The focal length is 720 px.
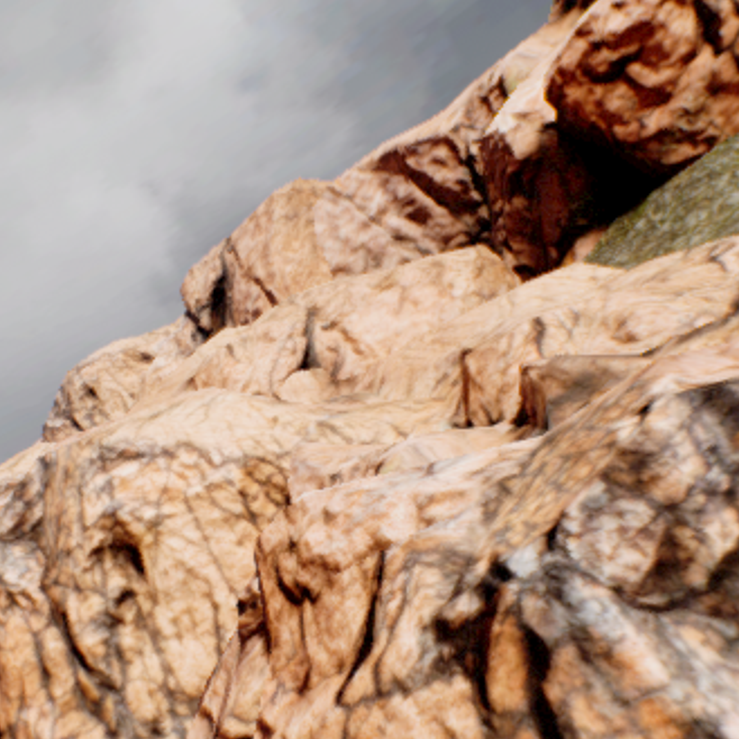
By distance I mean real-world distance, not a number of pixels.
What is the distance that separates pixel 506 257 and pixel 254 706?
49335mm

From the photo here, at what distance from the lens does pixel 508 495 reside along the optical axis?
10598 mm

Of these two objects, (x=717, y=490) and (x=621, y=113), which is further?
(x=621, y=113)

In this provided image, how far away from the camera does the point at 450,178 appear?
233 ft

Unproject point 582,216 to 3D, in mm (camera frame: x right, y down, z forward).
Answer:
(13936, -10041, 52078)

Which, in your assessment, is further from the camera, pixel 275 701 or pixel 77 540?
pixel 77 540

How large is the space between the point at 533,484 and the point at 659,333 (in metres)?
13.5

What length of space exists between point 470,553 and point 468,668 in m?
1.72

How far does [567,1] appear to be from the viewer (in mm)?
68724

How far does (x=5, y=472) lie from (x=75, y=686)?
69.2 feet

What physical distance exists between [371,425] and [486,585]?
62.4 feet

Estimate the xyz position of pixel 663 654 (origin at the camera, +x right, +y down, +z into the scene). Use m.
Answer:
(2.82, 2.82, 7.26)

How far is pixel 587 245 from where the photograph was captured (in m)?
52.5

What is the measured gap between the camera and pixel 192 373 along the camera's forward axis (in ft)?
164

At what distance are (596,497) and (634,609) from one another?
1.48 metres

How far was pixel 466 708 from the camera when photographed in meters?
8.52

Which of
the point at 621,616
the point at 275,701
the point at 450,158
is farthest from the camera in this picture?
the point at 450,158

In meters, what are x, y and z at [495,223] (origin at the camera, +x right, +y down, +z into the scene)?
(9.54, -11.38, 60.58)

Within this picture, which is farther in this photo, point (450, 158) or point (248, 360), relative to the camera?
point (450, 158)

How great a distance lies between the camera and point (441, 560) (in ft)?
32.8

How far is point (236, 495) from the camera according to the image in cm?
2559

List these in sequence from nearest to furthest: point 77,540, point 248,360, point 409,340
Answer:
point 77,540
point 409,340
point 248,360

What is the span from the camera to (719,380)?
358 inches
